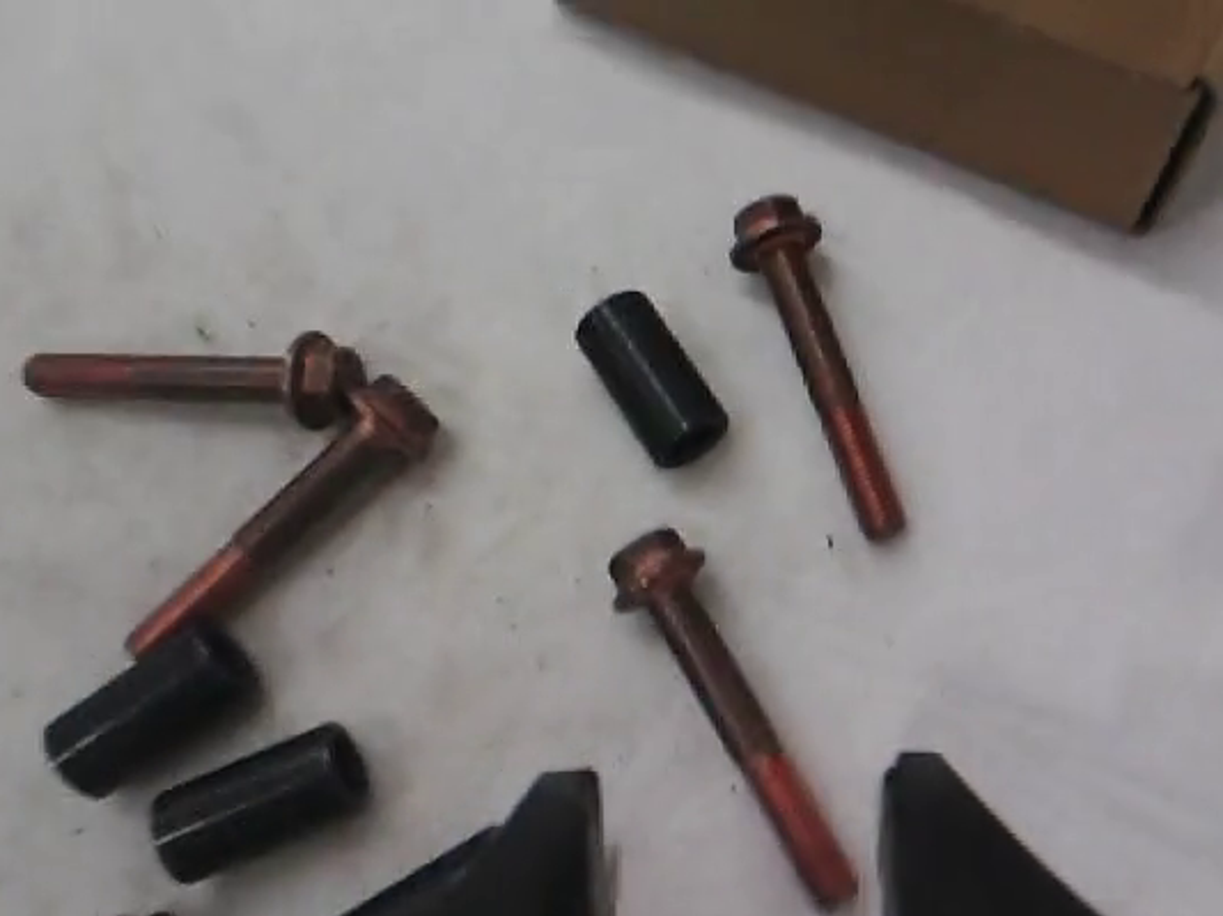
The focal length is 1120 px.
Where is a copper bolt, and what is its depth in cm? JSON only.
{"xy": [776, 242], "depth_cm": 22.5}
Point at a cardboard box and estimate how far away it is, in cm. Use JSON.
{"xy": [1081, 102], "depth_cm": 21.5}
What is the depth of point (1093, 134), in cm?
21.8
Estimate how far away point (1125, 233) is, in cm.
22.9
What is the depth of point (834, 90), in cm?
24.0
